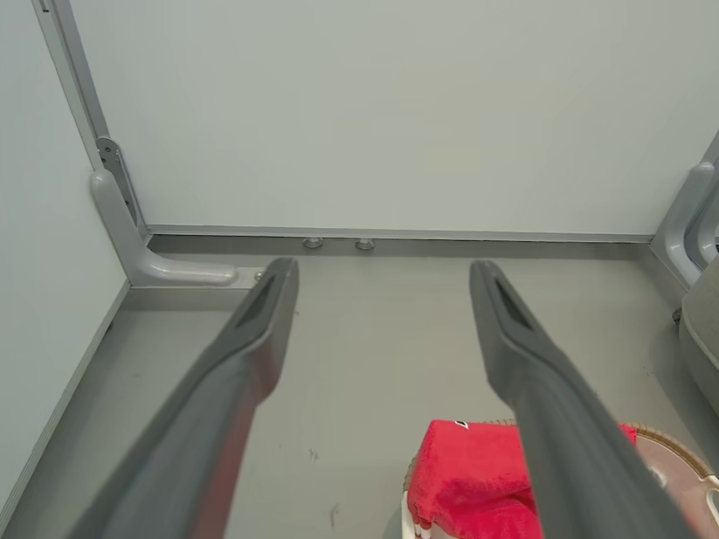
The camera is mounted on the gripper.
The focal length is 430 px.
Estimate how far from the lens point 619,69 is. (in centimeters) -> I'd say 62.0 centimeters.
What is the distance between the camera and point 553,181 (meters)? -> Close to 0.742 meters.
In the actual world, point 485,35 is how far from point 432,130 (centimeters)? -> Somewhere around 15.2 centimeters.
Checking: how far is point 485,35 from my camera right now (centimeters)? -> Looks like 59.2 centimeters.
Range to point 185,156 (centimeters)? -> About 70.8 centimeters.
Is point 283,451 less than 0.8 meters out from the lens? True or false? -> True
